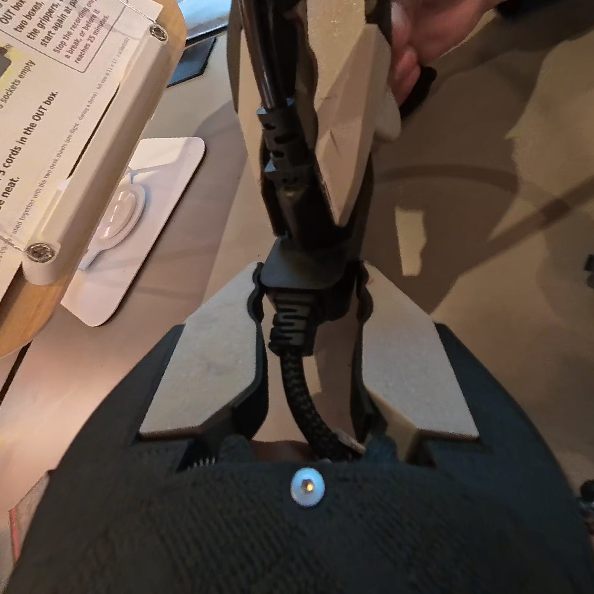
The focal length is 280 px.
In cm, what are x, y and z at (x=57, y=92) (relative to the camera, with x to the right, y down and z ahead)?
(-16.0, -13.8, 19.6)

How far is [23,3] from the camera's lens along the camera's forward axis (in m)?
0.195

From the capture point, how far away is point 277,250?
0.127 meters

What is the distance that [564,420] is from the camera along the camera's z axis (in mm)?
109

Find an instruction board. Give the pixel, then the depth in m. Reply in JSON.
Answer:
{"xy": [46, 135], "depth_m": 0.189}

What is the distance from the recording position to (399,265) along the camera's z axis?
16.2cm

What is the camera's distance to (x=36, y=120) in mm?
189

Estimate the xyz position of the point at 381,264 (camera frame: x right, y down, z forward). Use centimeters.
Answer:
(5.2, -2.0, 16.9)

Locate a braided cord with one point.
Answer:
(299,390)

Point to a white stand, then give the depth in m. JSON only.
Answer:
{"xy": [134, 230], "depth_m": 0.313}

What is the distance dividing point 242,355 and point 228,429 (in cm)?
2.0

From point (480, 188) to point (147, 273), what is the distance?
0.279 meters

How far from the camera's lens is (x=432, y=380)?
0.073 meters

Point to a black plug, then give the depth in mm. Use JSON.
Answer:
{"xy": [299, 277], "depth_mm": 116}

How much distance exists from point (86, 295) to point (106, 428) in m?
0.305

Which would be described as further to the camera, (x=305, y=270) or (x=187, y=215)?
(x=187, y=215)

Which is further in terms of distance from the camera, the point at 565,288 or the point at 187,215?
the point at 187,215

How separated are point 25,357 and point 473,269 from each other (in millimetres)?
442

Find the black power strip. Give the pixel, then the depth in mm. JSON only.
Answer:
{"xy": [299, 215], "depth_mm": 113}

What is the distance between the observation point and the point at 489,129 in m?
0.162

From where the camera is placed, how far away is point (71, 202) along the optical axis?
17.8 cm

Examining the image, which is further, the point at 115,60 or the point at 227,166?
the point at 227,166
